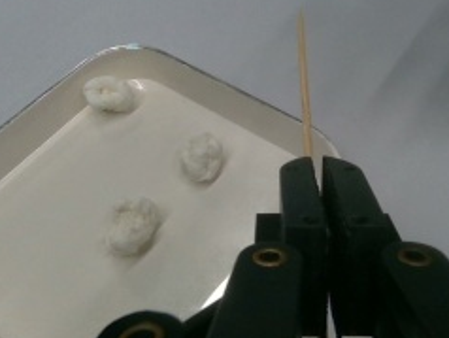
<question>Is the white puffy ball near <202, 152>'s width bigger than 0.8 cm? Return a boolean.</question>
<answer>true</answer>
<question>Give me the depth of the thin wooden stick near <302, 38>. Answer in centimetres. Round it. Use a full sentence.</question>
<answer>Relative to the camera, the thin wooden stick near <302, 38> sits at a depth of 25 cm.</answer>
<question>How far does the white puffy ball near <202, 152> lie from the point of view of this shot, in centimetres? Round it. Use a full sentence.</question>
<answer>The white puffy ball near <202, 152> has a depth from the camera of 19 cm.</answer>
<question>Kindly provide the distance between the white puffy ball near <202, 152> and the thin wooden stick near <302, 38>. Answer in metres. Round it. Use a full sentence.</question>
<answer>The estimated distance from the thin wooden stick near <302, 38> to the white puffy ball near <202, 152> is 0.11 m.</answer>
